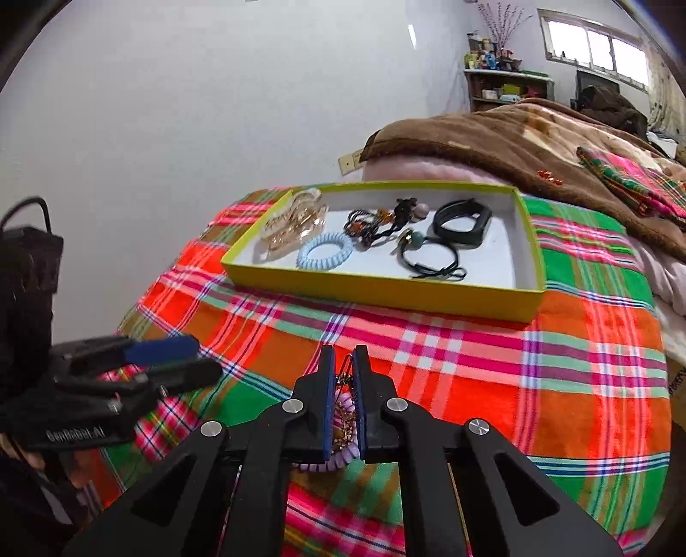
Query: Let me know the depth of the spot at (551, 247). No need to be exact. Say it as you would aloud.
Result: Nineteen centimetres.
Query: Could you figure out which of the spot at (401, 172) and the plaid bedspread at (471, 364) is farther away?
Result: The spot at (401, 172).
Query: How much distance lies between the plaid bedspread at (471, 364) and the spot at (401, 172), point to point? No need to be exact. Say it as you would aloud.
Result: Thirty-nine centimetres.
Query: Taking 27 centimetres as the threshold, is the yellow tray at (386, 296) beyond it from the camera? (Y/N)
Result: N.
Query: Is the spot at (392, 275) at less than 39 centimetres from the camera? (Y/N)
Result: Y.
Query: From the camera's point of view, is the spot at (181, 287) more than 15 centimetres away? (Y/N)
Result: Y.
Query: How far is the spot at (551, 247) to the yellow tray at (386, 296)? No need to be exact. Say it as you would aloud.
Result: Seventeen centimetres.
Query: Check whether the spot at (396, 360) lies at a greater depth than the spot at (387, 431). (Y/N)
Result: Y.
